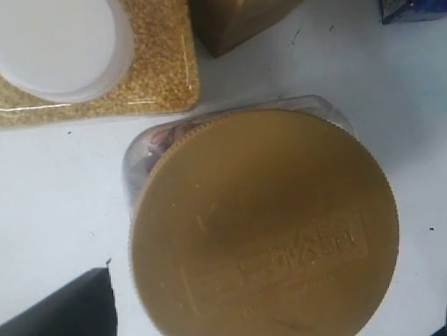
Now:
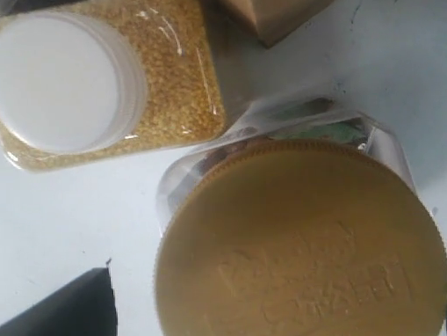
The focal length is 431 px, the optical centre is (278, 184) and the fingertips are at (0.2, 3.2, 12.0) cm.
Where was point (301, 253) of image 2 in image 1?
[276, 206]
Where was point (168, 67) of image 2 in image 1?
[150, 36]
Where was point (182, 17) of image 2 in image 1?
out of view
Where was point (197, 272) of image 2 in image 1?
[175, 223]
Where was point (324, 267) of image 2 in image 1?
[296, 220]
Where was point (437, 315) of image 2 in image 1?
[389, 265]
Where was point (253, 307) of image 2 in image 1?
[229, 258]
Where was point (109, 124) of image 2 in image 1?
[104, 69]
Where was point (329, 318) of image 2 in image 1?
[297, 269]
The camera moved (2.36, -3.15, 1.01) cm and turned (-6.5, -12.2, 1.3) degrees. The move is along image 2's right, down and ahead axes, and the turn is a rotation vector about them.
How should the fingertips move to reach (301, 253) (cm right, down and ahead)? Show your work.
Match in image 1: (276, 206)
Lens distortion: small
Corrected for the turn = (276, 206) rotated by (6.5, 12.2, -1.3) degrees = (369, 156)
Parallax in y = 156 − 253 = -97 px
Pixels from centre = 156 − 184 = -28 px
Depth = (focal length × move down − pixels from centre × move ahead) ÷ parallax = (431 × (-3.15) − (-28) × 1.01) ÷ (-97) = (-1357.65 − (-28.28)) ÷ (-97) = -1329.37 ÷ (-97) = 13.7 cm
Right of the camera = (x − centre x) × depth ÷ focal length = (301 − 278) × 13.7 ÷ 431 = 0.7 cm
Down from the camera = (y − centre y) × depth ÷ focal length = (253 − 184) × 13.7 ÷ 431 = 2.2 cm
Offset = (right, down, depth) − fingertips = (0.7, 2.2, 13.7) − (0.2, 3.2, 12.0) = (0.5, -1.0, 1.7) cm
Would the fingertips close on that exact spot? no
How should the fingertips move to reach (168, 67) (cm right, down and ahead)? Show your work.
Match in image 1: (150, 36)
Lens distortion: small
Corrected for the turn = (150, 36) rotated by (6.5, 12.2, -1.3) degrees = (238, -12)
Parallax in y = -12 − 67 = -79 px
Pixels from centre = -12 − 184 = -196 px
Depth = (focal length × move down − pixels from centre × move ahead) ÷ parallax = (431 × (-3.15) − (-196) × 1.01) ÷ (-79) = (-1357.65 − (-197.96)) ÷ (-79) = -1159.69 ÷ (-79) = 14.7 cm
Right of the camera = (x − centre x) × depth ÷ focal length = (168 − 278) × 14.7 ÷ 431 = -3.8 cm
Down from the camera = (y − centre y) × depth ÷ focal length = (67 − 184) × 14.7 ÷ 431 = -4.0 cm
Offset = (right, down, depth) − fingertips = (-3.8, -4.0, 14.7) − (0.2, 3.2, 12.0) = (-4.0, -7.2, 2.7) cm
Would the fingertips close on that exact spot? no
